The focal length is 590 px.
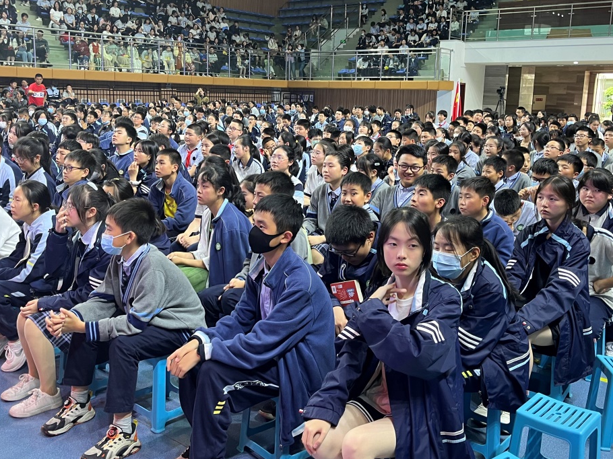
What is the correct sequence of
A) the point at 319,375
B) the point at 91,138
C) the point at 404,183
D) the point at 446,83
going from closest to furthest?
the point at 319,375 → the point at 404,183 → the point at 91,138 → the point at 446,83

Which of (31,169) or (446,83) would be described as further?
(446,83)

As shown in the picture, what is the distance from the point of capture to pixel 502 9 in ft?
56.1

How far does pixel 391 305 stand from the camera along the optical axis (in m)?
2.40

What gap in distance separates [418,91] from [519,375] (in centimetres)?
1660

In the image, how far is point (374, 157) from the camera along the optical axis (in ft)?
17.4

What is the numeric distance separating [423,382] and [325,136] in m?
7.28

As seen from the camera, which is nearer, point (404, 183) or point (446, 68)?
point (404, 183)

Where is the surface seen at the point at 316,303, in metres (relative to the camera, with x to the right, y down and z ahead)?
(0.05, 0.35, 2.80)

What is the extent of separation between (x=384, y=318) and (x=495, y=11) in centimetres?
1727

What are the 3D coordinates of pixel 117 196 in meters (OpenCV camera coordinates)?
(-1.33, -0.23, 4.11)

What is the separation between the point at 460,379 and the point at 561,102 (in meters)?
22.3

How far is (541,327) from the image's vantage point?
302cm

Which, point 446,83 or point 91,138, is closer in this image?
point 91,138

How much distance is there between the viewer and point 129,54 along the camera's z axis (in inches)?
607

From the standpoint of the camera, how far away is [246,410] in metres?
3.07

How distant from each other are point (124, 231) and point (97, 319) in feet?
1.82

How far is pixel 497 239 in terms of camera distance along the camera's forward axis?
3.58 metres

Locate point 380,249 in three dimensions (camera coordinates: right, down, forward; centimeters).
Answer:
(32, 8, 252)

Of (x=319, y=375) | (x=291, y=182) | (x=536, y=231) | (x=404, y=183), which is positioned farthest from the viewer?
(x=404, y=183)

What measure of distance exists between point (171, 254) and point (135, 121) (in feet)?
20.0

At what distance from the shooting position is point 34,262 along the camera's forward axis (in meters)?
3.77

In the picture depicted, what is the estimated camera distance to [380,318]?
85.9 inches
